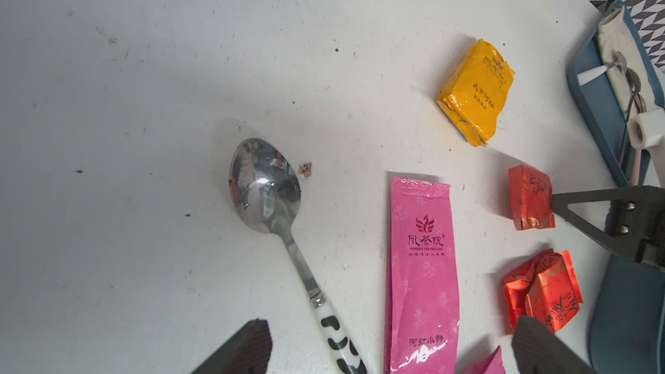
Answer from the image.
If someone wants to set a spoon beside the pink sachet at (422, 298) on the same side as the gripper, which side, left or right, in the camera's view should they use?
(a) left
(b) right
(a) left
With the camera's rightward direction counted as positive, is the sideways correction the gripper needs to line up with the pink sachet at (422, 298) positive or negative?
(a) positive
(b) negative
(a) positive
